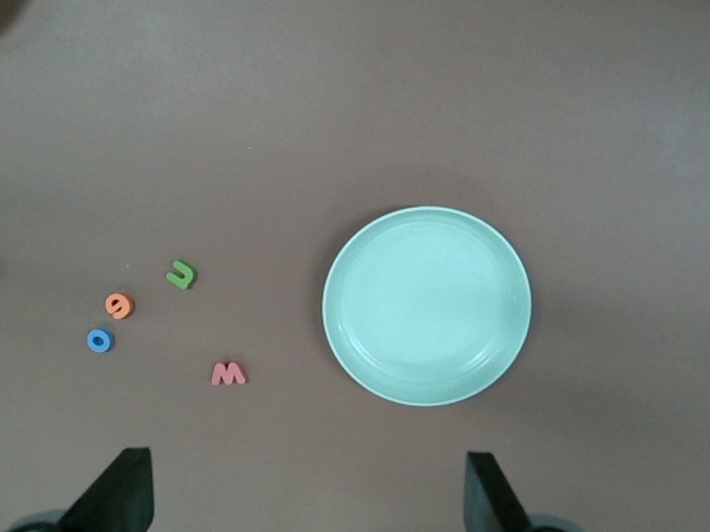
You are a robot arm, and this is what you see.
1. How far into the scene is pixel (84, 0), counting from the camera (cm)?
48.8 cm.
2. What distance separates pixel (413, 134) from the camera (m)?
Looks like 0.499 m.
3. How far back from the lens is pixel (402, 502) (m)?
Around 0.582 m.
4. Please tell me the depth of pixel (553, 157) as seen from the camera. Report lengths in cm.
About 49.8 cm.
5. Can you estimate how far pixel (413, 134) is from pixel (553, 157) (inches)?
Close to 5.2 in.
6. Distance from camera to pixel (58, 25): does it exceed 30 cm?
Yes.
